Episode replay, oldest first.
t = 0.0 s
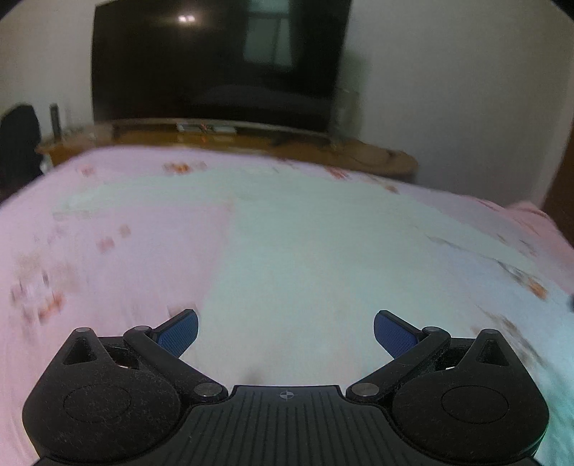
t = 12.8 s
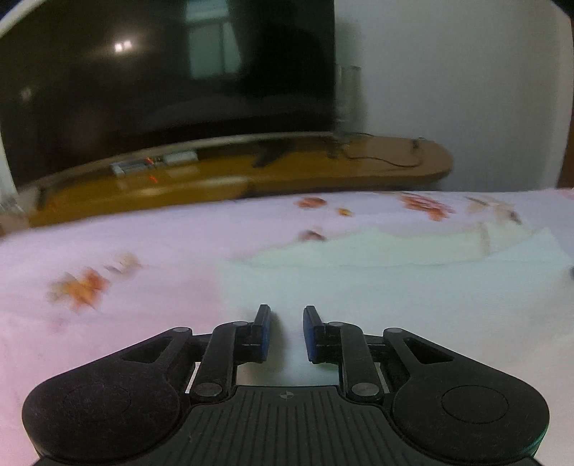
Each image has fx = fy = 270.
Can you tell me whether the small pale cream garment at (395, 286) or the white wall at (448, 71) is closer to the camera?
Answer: small pale cream garment
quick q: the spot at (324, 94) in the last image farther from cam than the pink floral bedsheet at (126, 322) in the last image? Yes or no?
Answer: Yes
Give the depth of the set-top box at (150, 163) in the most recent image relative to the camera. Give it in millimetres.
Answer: 664
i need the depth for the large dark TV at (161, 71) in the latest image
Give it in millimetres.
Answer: 518
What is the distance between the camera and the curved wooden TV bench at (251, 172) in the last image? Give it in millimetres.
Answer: 612
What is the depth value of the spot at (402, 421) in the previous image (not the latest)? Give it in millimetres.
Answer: 46
